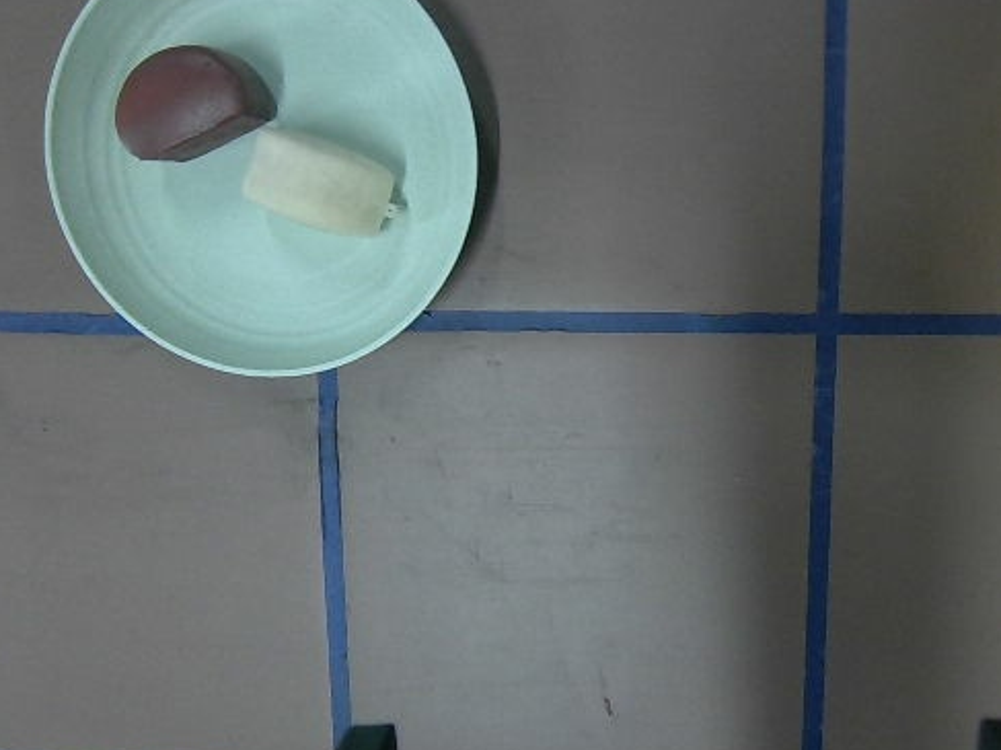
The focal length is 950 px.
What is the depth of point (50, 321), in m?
0.472
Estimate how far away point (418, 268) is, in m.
0.447
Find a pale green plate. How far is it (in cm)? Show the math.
Pixel: (247, 292)
Edge pixels: (46, 148), (475, 148)
Apparent span = 475 − 46 = 429 px
Actual span ≈ 19.8 cm
Distance from the camera = focal length × actual span / apparent span = 950 × 19.8 / 429 = 43.8 cm
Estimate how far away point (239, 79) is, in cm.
41.3
